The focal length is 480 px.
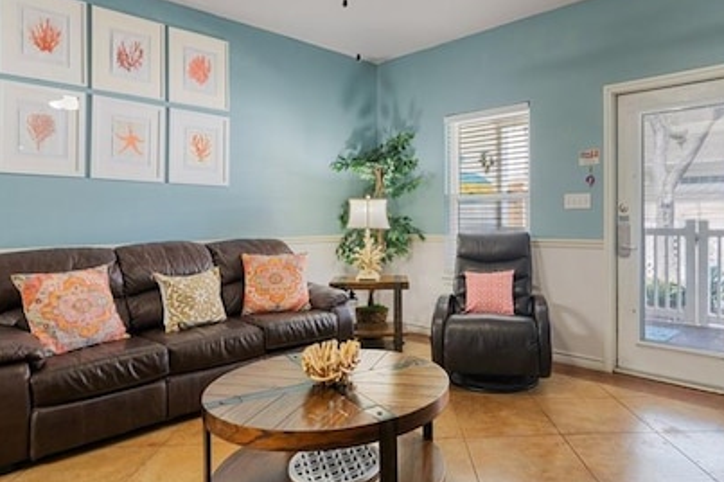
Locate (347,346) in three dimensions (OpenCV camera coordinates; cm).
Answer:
(-4, 40, 187)

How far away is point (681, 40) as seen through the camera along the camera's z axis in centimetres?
279

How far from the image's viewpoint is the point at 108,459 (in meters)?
2.50

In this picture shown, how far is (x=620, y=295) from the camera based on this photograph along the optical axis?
127 inches

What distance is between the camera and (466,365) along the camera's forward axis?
9.92ft

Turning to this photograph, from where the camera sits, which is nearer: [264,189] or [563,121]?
[563,121]

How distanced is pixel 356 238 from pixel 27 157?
2.50 meters

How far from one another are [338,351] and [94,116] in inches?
100

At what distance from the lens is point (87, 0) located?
130 inches

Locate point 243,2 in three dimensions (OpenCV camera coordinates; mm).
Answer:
(-839, -1750, 3589)

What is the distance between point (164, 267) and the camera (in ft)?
11.0

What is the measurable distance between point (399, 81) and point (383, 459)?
3.91 m

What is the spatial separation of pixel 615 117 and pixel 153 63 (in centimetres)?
331

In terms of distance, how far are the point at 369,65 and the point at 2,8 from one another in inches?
112

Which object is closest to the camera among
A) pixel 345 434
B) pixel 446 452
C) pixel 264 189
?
pixel 345 434

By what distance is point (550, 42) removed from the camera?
3484mm

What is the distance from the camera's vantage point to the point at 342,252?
15.3ft

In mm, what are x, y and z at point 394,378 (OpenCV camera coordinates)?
(140, 535, 1900)

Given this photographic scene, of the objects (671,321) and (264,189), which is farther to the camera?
(264,189)

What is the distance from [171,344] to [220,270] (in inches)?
31.4

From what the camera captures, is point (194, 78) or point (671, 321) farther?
point (194, 78)

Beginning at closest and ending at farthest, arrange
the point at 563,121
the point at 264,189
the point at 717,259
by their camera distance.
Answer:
the point at 717,259
the point at 563,121
the point at 264,189

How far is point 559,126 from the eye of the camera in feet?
11.4
